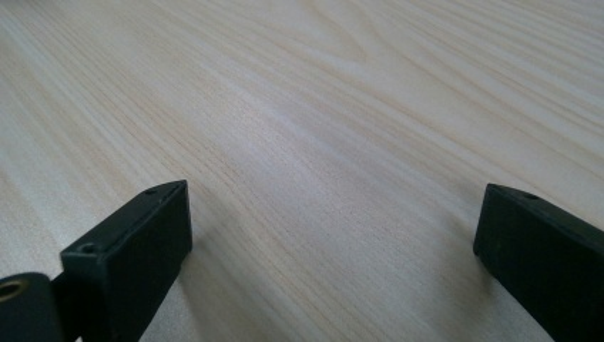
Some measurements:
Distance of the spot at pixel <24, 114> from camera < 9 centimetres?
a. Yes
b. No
b
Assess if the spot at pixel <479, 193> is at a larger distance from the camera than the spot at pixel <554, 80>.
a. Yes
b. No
b
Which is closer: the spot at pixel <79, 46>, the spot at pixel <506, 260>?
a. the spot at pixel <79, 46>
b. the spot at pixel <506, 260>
b
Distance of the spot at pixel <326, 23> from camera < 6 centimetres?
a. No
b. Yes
a
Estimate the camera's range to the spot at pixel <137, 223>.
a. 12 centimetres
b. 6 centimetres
b
